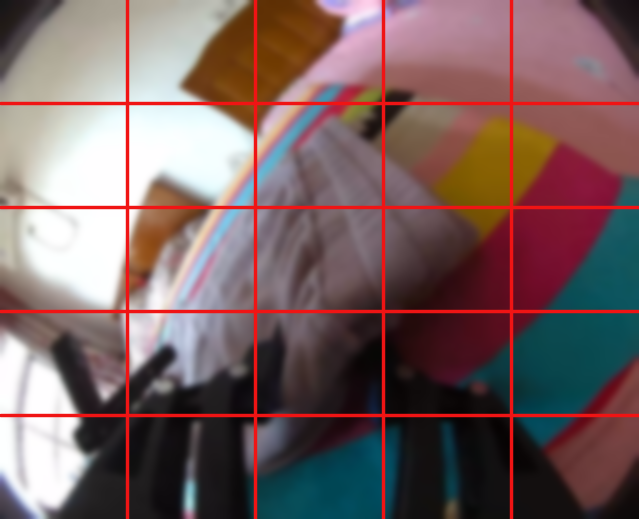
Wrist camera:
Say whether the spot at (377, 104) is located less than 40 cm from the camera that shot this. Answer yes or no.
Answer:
yes
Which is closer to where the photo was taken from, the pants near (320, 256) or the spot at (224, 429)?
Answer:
spot at (224, 429)
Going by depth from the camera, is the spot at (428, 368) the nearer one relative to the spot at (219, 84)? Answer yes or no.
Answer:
yes
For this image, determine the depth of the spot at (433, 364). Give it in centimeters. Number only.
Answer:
9.1
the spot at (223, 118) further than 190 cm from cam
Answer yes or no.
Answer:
no
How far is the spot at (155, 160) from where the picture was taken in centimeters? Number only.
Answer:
123.6
